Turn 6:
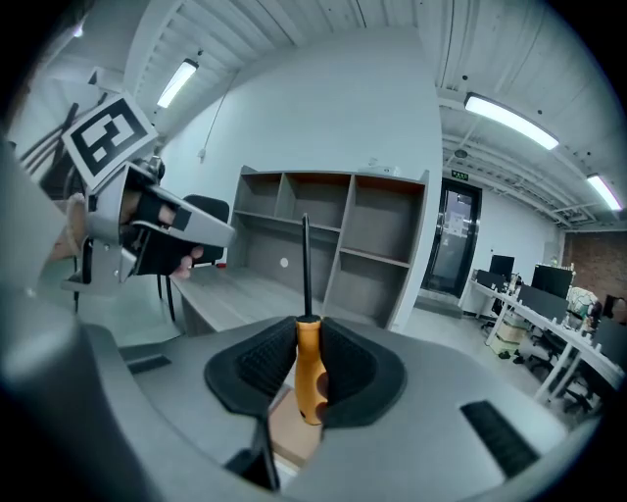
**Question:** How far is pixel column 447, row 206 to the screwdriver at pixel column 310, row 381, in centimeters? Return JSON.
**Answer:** {"result_cm": 372.2}

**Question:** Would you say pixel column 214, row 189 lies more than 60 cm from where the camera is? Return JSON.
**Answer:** {"result": true}

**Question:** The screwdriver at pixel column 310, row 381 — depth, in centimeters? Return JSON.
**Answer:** {"result_cm": 9.8}

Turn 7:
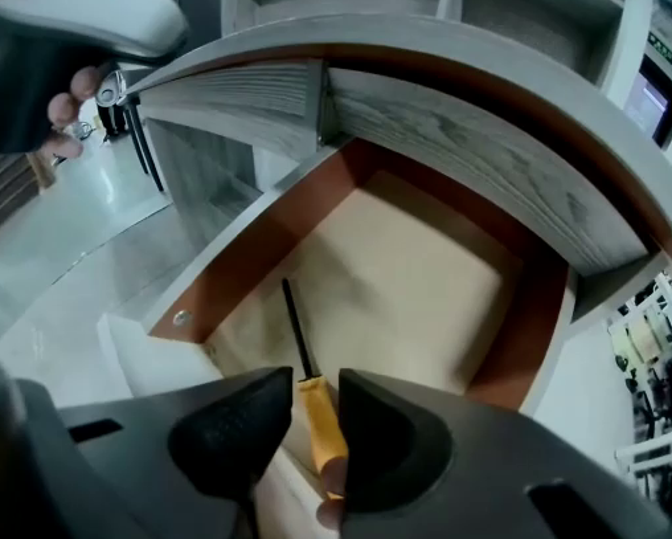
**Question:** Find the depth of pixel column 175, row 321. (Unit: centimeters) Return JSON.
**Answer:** {"result_cm": 10.5}

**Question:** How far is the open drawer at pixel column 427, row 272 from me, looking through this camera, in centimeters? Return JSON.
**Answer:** {"result_cm": 15.5}

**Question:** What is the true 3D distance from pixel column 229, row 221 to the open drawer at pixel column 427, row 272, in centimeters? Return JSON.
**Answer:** {"result_cm": 74.1}

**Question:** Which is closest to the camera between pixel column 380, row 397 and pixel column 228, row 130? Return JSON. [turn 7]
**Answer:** {"result": "pixel column 380, row 397"}

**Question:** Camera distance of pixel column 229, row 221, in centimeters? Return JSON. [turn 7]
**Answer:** {"result_cm": 68.9}

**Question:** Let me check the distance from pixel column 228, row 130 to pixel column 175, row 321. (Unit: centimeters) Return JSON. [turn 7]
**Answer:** {"result_cm": 19.9}

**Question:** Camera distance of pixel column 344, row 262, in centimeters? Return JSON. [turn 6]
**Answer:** {"result_cm": 64.6}

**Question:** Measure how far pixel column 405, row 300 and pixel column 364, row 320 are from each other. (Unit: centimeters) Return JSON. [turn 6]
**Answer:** {"result_cm": 18.8}

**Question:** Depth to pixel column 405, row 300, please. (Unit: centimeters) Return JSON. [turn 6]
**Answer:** {"result_cm": 53.5}

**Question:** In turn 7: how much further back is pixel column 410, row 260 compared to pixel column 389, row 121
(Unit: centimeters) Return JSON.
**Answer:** {"result_cm": 5.3}

